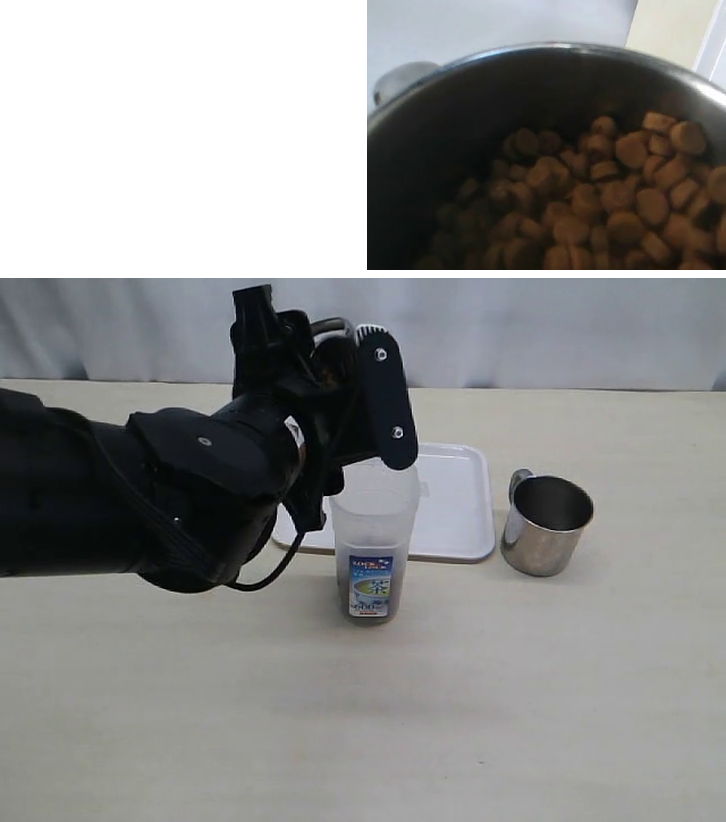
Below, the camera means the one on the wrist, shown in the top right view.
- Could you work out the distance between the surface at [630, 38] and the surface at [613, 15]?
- Roughly 5.3 centimeters
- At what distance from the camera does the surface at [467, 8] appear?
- Roughly 41.8 centimeters
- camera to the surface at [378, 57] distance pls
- Roughly 40.4 centimeters
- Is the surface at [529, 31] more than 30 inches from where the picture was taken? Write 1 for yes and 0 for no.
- 0
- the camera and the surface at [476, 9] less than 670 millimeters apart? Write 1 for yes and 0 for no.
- 1
